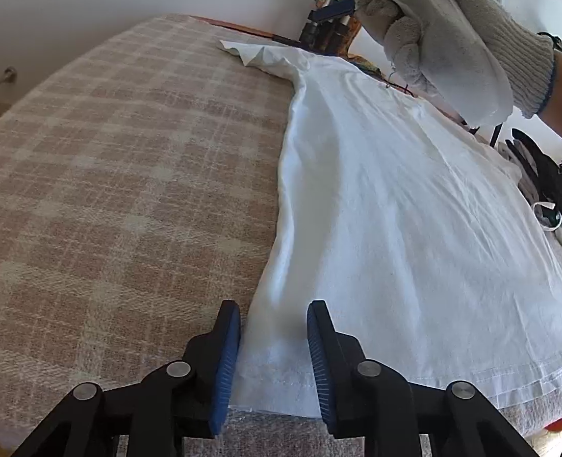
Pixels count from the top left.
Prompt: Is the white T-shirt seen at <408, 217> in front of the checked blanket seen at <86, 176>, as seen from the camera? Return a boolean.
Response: false

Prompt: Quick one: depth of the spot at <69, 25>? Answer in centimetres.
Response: approx. 45.2 cm

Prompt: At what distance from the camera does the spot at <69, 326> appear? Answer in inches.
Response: approx. 3.7 in

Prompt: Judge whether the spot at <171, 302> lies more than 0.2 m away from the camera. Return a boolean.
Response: false

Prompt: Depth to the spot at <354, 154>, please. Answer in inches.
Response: approx. 9.4 in

